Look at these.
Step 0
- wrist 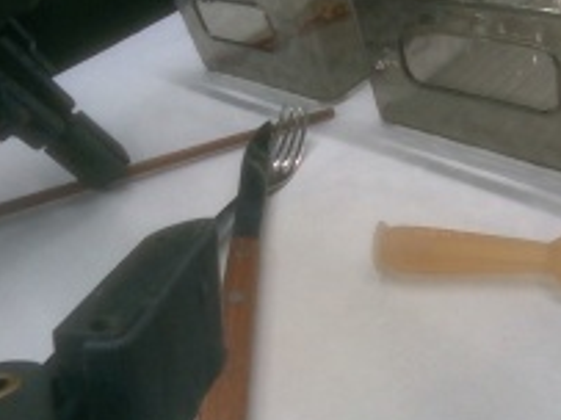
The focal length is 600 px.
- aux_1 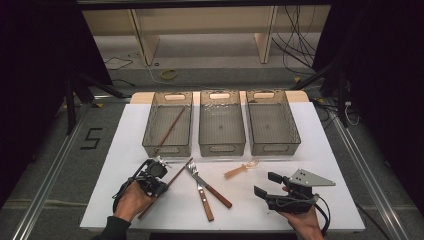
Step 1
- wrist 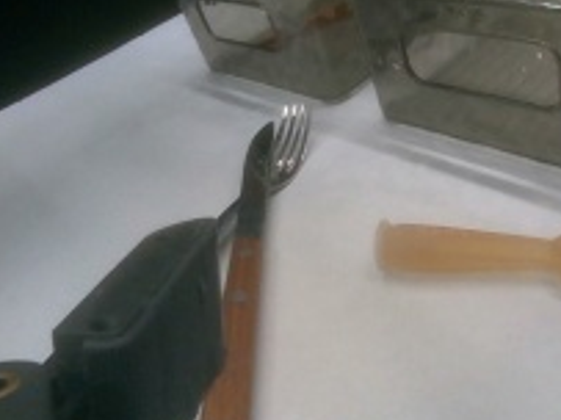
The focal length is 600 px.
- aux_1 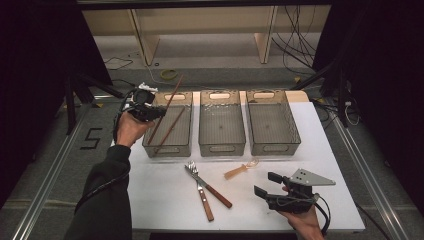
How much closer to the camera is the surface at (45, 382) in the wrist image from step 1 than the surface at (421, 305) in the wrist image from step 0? 15.8 cm
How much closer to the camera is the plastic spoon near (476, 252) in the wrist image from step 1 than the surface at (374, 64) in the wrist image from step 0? 8.6 cm
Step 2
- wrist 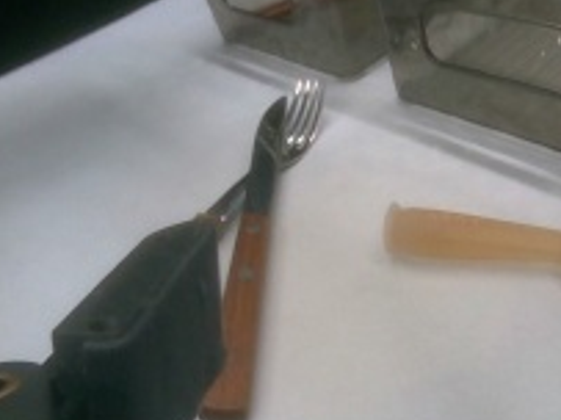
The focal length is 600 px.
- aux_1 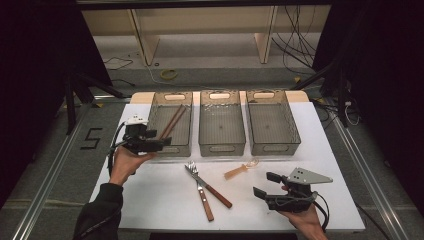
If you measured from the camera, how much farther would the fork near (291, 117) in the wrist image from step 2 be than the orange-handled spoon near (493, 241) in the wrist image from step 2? roughly 12.4 cm
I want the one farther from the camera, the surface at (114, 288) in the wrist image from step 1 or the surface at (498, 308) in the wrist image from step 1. the surface at (498, 308) in the wrist image from step 1
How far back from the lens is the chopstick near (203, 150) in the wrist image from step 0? roughly 36.9 cm
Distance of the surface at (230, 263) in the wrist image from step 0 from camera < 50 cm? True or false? true
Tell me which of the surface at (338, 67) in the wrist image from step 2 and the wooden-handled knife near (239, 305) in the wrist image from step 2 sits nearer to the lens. the wooden-handled knife near (239, 305) in the wrist image from step 2
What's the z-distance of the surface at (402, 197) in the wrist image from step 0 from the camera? roughly 27.9 cm
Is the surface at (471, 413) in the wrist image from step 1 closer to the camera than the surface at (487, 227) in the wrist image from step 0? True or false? true
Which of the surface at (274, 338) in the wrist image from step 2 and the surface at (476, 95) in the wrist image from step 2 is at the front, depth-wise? the surface at (274, 338) in the wrist image from step 2
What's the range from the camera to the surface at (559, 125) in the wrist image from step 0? roughly 23.7 cm
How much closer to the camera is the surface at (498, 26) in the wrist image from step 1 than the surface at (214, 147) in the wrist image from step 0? 13.7 cm
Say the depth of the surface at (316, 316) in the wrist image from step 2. roughly 23.2 cm
